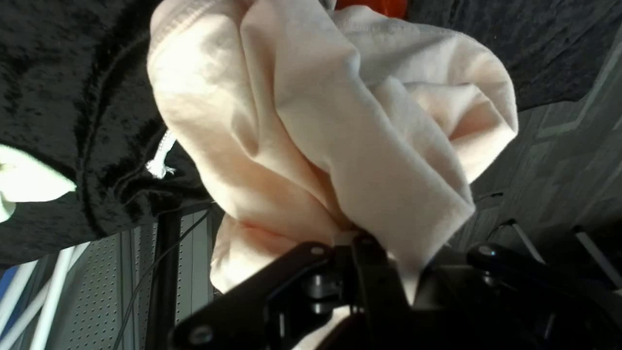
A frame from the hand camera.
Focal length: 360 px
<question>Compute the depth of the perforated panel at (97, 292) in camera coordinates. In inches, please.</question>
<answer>Roughly 49.1 in.</answer>
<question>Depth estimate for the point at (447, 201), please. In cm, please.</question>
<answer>Roughly 12.2 cm.</answer>
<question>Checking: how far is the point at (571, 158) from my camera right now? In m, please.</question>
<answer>Roughly 2.511 m.</answer>
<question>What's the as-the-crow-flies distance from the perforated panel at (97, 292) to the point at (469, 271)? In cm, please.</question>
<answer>Roughly 144.3 cm.</answer>
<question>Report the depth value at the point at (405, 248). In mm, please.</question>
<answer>Roughly 128 mm.</answer>
